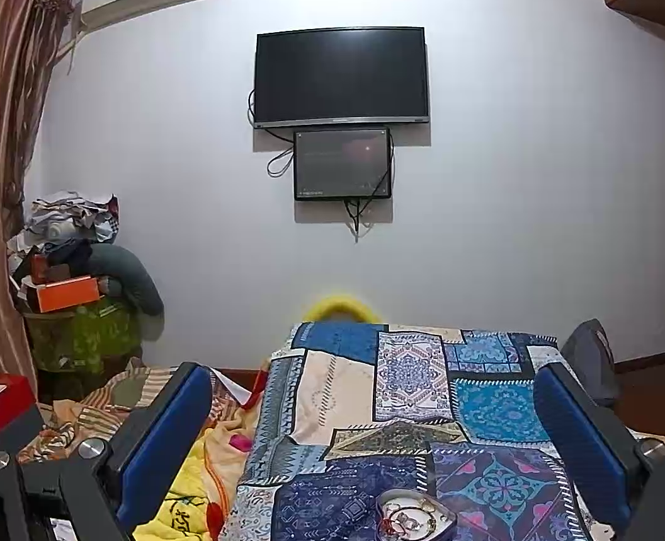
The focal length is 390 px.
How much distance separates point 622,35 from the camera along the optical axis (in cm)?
133.3

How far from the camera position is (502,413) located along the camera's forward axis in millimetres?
729

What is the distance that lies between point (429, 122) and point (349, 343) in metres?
1.058

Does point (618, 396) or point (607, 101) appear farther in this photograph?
point (607, 101)

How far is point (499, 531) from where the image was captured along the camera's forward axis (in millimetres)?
367

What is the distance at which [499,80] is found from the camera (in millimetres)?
1463

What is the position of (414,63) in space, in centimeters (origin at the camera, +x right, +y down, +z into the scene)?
(32.7, -86.4, 142.8)

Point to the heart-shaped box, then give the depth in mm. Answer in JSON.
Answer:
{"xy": [417, 539], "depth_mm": 356}

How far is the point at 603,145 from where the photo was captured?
4.793 ft

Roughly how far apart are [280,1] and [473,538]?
1.968m

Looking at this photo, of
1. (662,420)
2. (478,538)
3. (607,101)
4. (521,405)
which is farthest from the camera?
(607,101)

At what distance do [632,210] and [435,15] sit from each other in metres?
1.366

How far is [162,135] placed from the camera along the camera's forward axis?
163.2 cm

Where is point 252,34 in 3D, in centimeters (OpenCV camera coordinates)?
(-39.6, -107.0, 151.7)

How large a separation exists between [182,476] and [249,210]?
1.262 metres

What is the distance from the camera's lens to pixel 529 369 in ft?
2.805

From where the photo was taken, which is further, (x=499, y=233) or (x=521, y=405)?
(x=499, y=233)

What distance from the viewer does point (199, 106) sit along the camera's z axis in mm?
1597
